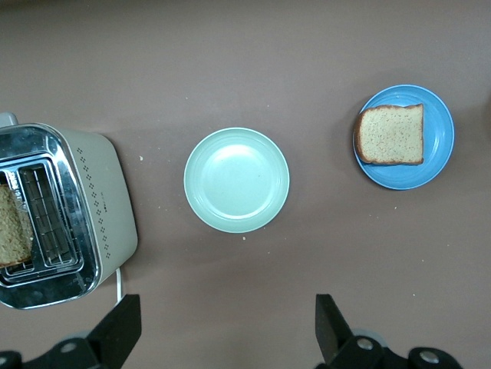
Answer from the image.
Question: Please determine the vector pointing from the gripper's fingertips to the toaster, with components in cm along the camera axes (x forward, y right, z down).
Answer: (22.8, -23.5, -7.6)

